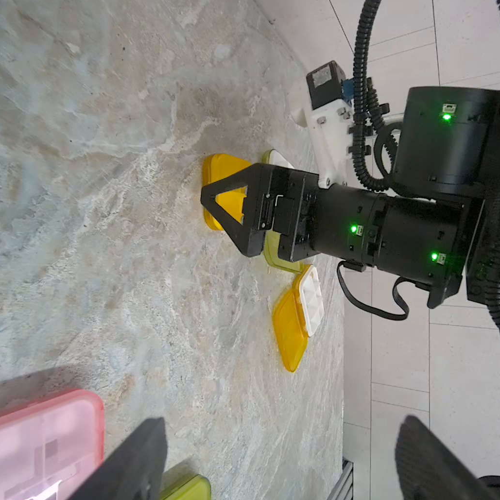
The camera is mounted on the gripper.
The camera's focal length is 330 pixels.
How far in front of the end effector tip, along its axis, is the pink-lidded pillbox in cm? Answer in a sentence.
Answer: The approach depth from the fingertips to the pink-lidded pillbox is about 4.3 centimetres.
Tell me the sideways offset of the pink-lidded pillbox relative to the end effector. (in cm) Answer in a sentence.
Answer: Lining my fingers up with the pink-lidded pillbox takes a sideways move of 13.8 centimetres to the left.
